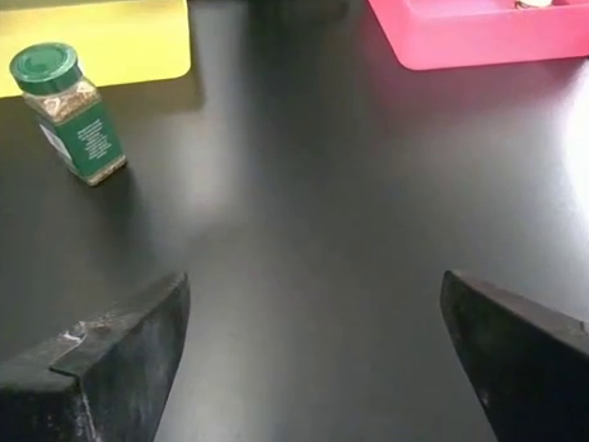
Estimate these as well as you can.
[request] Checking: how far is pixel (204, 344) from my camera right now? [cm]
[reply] About 28.3 centimeters from the camera.
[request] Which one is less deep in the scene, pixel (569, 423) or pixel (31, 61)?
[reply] Pixel (569, 423), I think.
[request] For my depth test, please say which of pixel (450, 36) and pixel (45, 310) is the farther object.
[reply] Pixel (450, 36), by depth.
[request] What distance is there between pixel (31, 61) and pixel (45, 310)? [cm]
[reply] About 17.5 centimeters.
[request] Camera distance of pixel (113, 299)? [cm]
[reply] About 29.9 centimeters from the camera.
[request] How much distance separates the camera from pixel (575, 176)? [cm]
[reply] The camera is 37.8 centimeters from pixel (575, 176).
